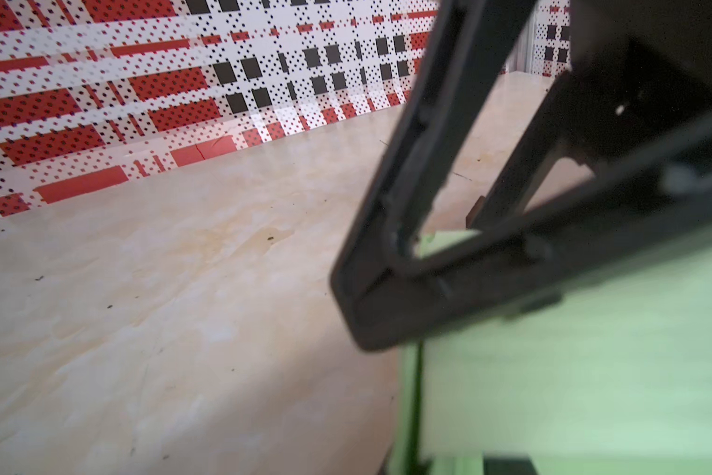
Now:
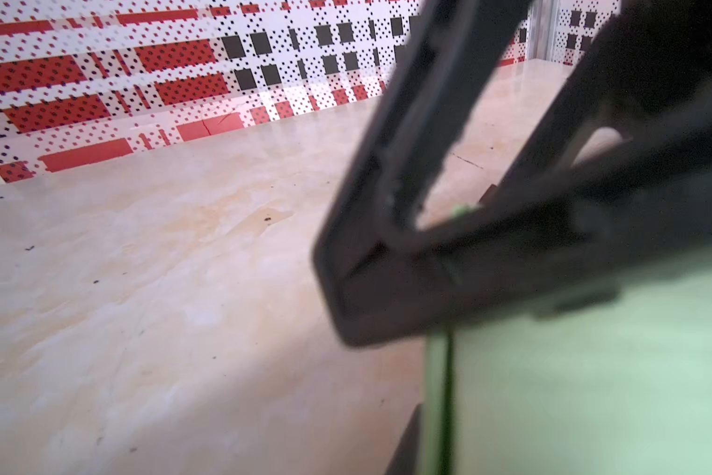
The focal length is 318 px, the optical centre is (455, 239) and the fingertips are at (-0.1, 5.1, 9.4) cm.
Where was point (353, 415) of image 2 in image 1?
[366, 412]
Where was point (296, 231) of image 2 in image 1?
[299, 248]
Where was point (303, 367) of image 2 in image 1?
[316, 373]
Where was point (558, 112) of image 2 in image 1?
[524, 149]
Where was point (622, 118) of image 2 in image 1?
[576, 151]
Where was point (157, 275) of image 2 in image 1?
[169, 297]
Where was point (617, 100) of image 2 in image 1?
[570, 138]
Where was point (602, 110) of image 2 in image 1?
[560, 146]
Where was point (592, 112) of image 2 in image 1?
[553, 147]
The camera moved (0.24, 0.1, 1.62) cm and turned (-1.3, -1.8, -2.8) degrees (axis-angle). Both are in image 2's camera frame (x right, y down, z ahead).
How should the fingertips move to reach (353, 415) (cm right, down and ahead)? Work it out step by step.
Match in image 1: (366, 412)
Lens distortion: small
Corrected for the turn = (366, 412) rotated by (1.3, 1.8, 2.8) degrees = (370, 397)
Shift in y = 397 - 415 = -18 px
Pixels from centre = 397 - 239 = 158 px
Depth = (focal length * move down - pixels from centre * move ahead) / shift = (318 * 0.1 - 158 * 1.62) / (-18) = (31.8 - 255.96) / (-18) = -224.16 / (-18) = 12.5 cm
Right of the camera: about -4.0 cm
Down from the camera: about 6.5 cm
Offset = (right, down, depth) - fingertips = (-4.0, 6.5, 12.5) - (-0.1, 5.1, 9.4) = (-3.9, 1.4, 3.1) cm
Between the fingers? no
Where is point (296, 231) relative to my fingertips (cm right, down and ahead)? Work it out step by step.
Match in image 1: (299, 248)
Lens distortion: small
Corrected for the turn = (299, 248) rotated by (1.3, 1.8, 2.8) degrees = (311, 233)
Shift in x = 311 - 296 = 15 px
Pixels from centre = 311 - 455 = -144 px
Depth = (focal length * move right - pixels from centre * move ahead) / shift = (318 * 0.24 - (-144) * 1.62) / 15 = (76.32 - (-233.28)) / 15 = 309.6 / 15 = 20.6 cm
Right of the camera = (x - centre x) * depth / focal length = (296 - 455) * 20.6 / 318 = -10.3 cm
Down from the camera = (y - centre y) * depth / focal length = (231 - 239) * 20.6 / 318 = -0.5 cm
Offset = (right, down, depth) - fingertips = (-10.3, -0.5, 20.6) - (-0.1, 5.1, 9.4) = (-10.2, -5.6, 11.2) cm
Between the fingers? no
